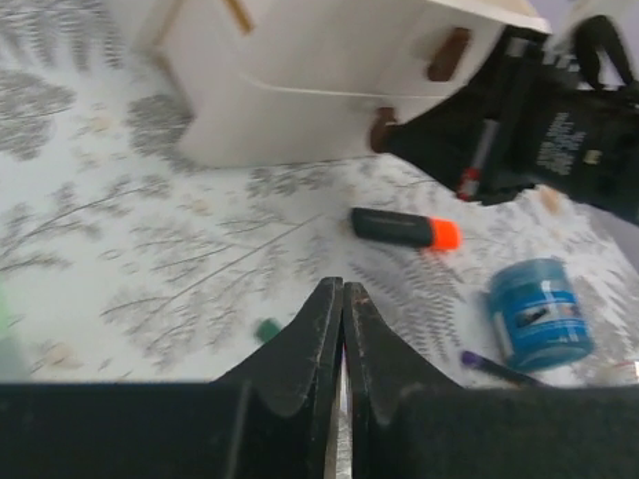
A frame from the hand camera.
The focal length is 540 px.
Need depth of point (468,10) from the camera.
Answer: Approximately 31.1 cm.
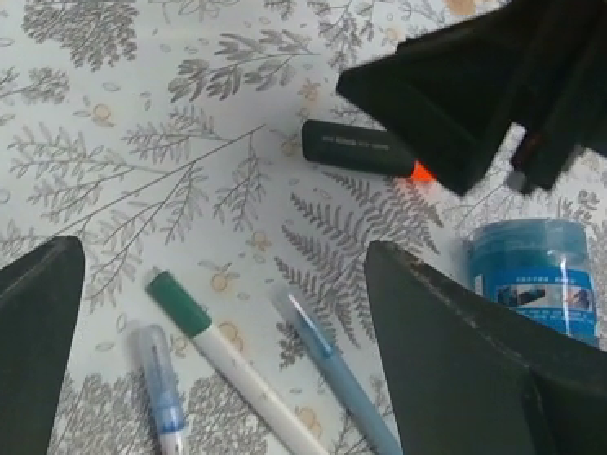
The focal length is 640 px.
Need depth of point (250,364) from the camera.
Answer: Approximately 30.6 cm.
